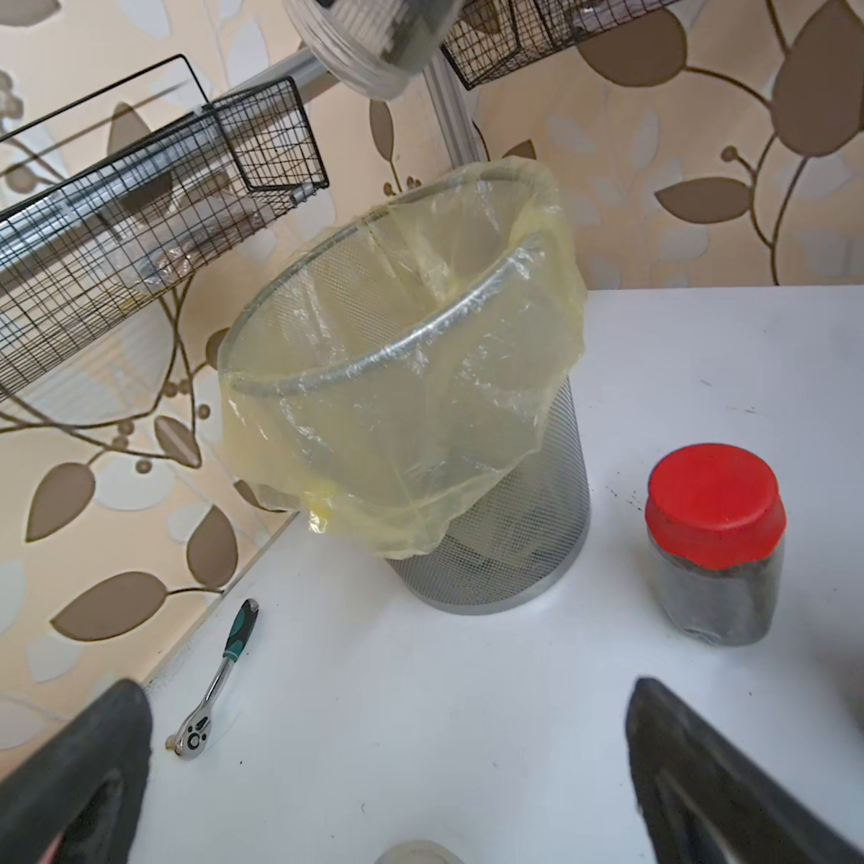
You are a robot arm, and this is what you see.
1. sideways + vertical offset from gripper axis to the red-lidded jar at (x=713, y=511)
right by 0.183 meters, down by 0.072 meters
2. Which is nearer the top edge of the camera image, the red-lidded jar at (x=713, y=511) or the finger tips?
the red-lidded jar at (x=713, y=511)
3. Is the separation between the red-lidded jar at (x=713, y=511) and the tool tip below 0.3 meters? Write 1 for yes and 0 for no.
1
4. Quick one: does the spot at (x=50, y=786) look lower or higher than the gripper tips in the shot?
lower
